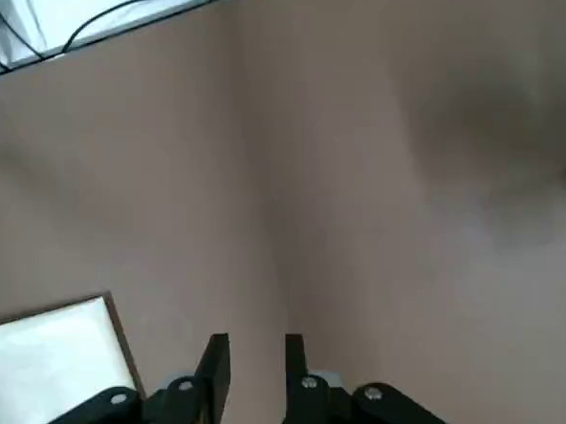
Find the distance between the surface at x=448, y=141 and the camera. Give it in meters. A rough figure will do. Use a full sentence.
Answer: The surface at x=448, y=141 sits 0.54m from the camera.
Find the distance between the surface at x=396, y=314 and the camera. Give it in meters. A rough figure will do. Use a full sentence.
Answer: The surface at x=396, y=314 sits 0.58m from the camera.
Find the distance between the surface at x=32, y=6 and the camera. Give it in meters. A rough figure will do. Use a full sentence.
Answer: The surface at x=32, y=6 sits 0.57m from the camera.
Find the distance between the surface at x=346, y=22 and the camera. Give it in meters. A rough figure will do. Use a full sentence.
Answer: The surface at x=346, y=22 sits 0.53m from the camera.
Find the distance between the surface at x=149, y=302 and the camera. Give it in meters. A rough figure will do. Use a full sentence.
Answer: The surface at x=149, y=302 sits 0.61m from the camera.
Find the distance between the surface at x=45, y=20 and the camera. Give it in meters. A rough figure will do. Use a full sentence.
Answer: The surface at x=45, y=20 sits 0.57m from the camera.
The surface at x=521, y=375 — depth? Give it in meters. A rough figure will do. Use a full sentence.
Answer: In camera coordinates, the surface at x=521, y=375 has a depth of 0.58m.
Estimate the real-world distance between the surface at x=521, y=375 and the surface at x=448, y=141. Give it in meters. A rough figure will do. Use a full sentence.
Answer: The distance from the surface at x=521, y=375 to the surface at x=448, y=141 is 0.39m.
